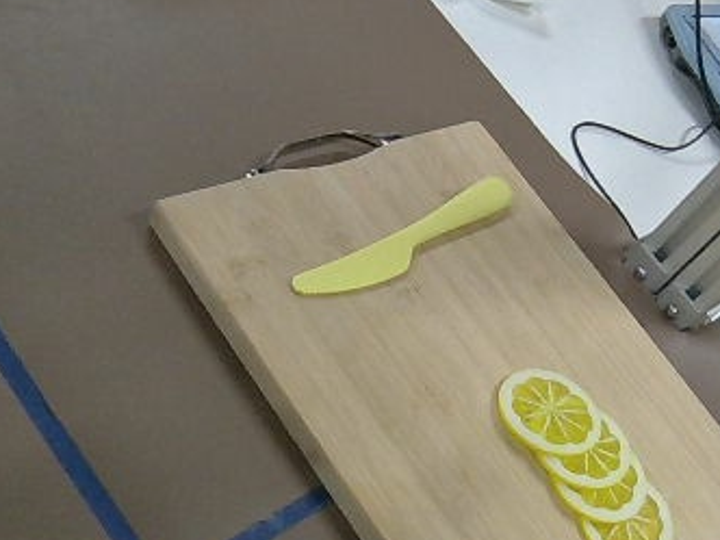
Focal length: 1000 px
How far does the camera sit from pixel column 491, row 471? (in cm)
49.7
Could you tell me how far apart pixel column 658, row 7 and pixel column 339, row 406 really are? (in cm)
78.5
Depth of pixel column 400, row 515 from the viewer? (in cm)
46.5
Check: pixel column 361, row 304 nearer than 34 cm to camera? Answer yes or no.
No.
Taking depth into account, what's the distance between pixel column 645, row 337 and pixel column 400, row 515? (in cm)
21.7
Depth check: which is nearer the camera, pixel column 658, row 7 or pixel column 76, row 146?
pixel column 76, row 146
